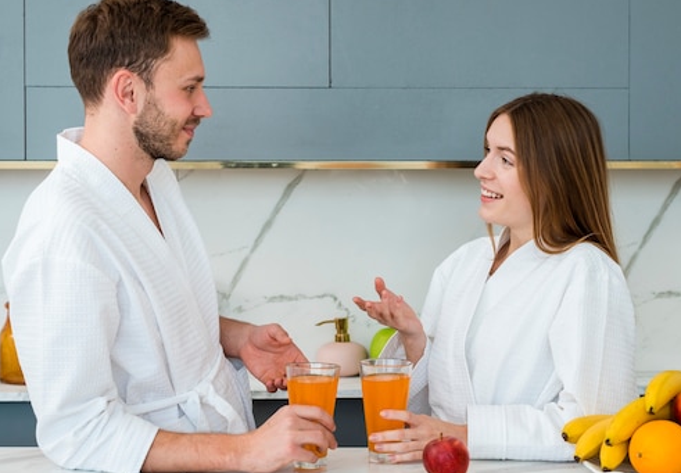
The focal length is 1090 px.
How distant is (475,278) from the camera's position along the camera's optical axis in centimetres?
216

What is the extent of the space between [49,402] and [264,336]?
23.1 inches

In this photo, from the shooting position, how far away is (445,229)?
332 cm

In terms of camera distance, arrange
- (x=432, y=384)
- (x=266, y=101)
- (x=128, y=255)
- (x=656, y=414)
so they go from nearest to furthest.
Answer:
(x=656, y=414)
(x=128, y=255)
(x=432, y=384)
(x=266, y=101)

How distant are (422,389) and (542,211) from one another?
0.43 m

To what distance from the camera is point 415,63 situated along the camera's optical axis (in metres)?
2.97

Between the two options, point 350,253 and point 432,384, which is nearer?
point 432,384

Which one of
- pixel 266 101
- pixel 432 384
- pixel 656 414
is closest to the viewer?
pixel 656 414

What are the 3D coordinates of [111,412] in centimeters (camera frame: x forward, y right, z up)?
(162, -34, -26)

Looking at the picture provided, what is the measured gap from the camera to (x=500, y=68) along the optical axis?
2.98m

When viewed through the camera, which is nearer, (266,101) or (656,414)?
(656,414)

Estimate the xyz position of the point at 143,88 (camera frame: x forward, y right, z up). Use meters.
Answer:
(1.94, -0.35, 0.26)

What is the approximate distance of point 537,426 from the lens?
1710 mm

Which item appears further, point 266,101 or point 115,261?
point 266,101

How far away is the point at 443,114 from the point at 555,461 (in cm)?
145

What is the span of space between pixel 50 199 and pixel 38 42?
135cm

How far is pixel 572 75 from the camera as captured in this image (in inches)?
117

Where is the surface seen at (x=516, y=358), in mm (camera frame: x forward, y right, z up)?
(1979, 322, -223)

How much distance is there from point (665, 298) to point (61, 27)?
196 cm

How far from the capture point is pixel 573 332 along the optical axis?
6.08 feet

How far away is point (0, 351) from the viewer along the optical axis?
10.1 feet

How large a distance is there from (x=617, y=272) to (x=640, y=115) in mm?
1189

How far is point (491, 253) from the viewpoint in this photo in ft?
7.31
